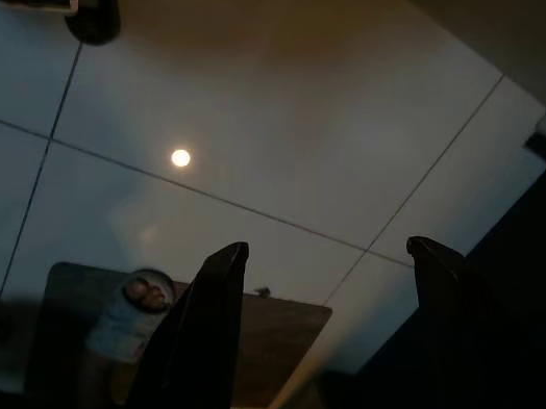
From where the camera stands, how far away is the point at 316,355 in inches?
38.82

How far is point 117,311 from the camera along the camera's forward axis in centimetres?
75.0

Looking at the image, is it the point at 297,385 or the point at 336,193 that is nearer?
the point at 336,193

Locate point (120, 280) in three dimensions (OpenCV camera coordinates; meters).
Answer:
(-0.271, 0.135, 0.762)

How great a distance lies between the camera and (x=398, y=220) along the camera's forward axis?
80.1cm

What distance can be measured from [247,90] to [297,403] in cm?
82.6

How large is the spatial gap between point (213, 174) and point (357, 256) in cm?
34.4

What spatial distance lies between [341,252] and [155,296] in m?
0.355

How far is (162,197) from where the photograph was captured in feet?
2.237

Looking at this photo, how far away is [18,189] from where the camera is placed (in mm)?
639

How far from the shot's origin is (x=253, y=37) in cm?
56.0

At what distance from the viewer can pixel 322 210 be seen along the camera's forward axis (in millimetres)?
755

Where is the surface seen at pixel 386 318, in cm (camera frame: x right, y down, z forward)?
(25.9, 26.3, 95.6)

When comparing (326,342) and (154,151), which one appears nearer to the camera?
(154,151)

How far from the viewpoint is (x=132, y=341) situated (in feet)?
2.529

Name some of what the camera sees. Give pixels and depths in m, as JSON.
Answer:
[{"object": "tiled floor", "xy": [275, 105], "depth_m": 0.622}]

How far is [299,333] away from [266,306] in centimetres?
12.4

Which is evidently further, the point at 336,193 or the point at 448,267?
the point at 336,193
